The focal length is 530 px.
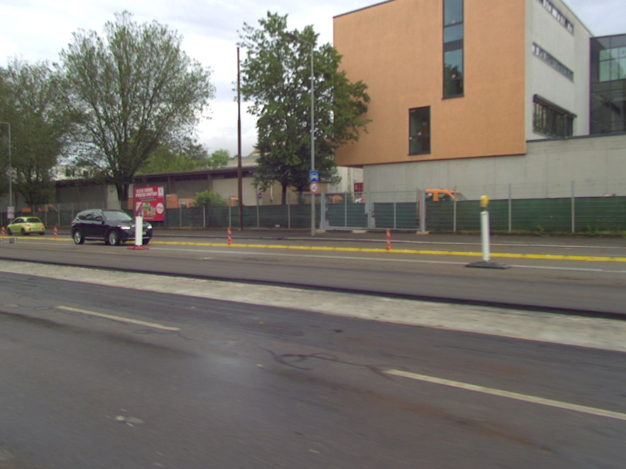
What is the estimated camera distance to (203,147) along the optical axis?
42.6 meters

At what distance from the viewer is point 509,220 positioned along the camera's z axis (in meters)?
25.6

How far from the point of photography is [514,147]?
30208mm

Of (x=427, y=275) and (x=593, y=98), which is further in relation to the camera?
(x=593, y=98)

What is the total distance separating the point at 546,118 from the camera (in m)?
33.8

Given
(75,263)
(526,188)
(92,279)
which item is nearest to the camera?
(92,279)

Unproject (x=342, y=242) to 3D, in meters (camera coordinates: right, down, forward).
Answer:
(1.42, 0.38, 27.33)

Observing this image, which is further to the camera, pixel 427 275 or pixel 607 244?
pixel 607 244

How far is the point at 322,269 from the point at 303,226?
19.5 metres

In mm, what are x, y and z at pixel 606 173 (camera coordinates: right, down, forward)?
(14253, -2942, 27994)

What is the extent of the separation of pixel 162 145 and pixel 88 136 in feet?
20.0

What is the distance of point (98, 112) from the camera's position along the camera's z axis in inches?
1634

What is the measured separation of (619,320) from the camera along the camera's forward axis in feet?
23.9

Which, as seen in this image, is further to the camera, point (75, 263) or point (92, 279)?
point (75, 263)

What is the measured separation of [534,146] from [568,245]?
9029 mm

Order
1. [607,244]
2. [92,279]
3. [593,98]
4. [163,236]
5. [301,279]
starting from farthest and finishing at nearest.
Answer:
[593,98] > [163,236] > [607,244] > [92,279] > [301,279]

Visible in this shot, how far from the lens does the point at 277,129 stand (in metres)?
31.0

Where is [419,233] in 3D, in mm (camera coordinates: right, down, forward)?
(5375, -80, 28162)

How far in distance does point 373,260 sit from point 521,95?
19128mm

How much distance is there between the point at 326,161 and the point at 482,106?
30.0 feet

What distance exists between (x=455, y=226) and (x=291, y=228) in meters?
9.88

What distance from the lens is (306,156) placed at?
30991mm

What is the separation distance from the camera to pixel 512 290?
9.31 metres
